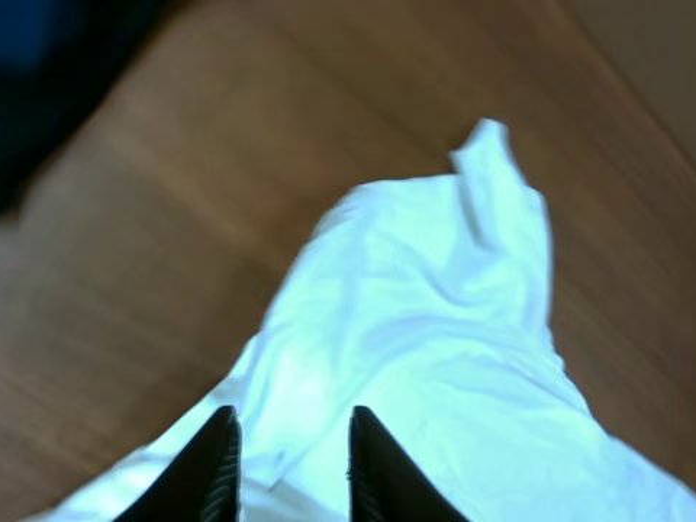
### How far across, left or right, is the white cloth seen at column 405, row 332 from the jaws? Give it in cm.
My estimate is 7.0 centimeters to the right.

### Question for the scene: gripper goes 40 centimeters ahead in its facing direction — is the white cloth still beyond it?
Nope

